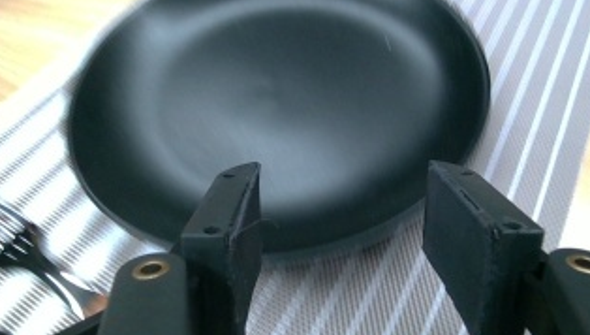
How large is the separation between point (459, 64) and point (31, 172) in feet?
0.769

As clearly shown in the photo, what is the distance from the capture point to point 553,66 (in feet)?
0.754

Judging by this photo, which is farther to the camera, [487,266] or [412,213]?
[412,213]

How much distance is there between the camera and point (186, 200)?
0.648 ft

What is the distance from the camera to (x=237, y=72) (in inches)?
9.46

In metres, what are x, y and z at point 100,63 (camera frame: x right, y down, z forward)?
(-0.105, -0.057, 0.224)

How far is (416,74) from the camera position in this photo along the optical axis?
0.739 feet

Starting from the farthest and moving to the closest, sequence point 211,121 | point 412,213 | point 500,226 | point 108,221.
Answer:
point 211,121 > point 108,221 > point 412,213 > point 500,226

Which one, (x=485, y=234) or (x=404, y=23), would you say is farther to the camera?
(x=404, y=23)

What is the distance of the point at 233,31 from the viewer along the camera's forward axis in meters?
0.256

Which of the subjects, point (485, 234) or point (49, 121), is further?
point (49, 121)

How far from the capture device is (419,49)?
23.1 cm

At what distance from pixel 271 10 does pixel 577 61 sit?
18.8cm

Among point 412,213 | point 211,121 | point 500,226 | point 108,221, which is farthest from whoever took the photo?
point 211,121

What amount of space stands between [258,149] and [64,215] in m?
0.100

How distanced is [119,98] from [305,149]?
0.344 ft

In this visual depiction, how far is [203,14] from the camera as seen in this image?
10.18 inches

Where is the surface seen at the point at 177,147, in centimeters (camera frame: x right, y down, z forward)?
(-6.1, -1.0, 21.6)

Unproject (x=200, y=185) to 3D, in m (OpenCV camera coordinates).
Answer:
(-0.046, 0.009, 0.203)

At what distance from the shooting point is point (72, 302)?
18.1cm

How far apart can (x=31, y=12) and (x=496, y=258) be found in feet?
1.147

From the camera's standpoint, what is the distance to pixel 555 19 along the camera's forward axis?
0.251 m

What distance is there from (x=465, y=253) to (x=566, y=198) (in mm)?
142
